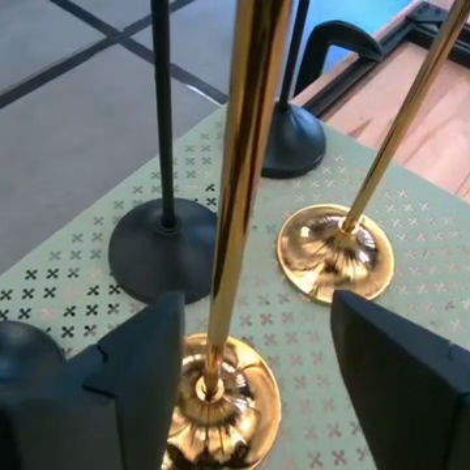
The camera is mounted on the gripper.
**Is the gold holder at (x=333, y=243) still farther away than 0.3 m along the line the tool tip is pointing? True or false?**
False

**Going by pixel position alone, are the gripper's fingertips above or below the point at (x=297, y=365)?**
Above

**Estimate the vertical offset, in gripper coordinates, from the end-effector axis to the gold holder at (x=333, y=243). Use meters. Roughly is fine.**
Down 0.03 m

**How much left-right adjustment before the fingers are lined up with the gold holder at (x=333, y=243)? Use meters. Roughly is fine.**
Right 0.05 m

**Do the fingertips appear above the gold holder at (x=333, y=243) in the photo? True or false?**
False

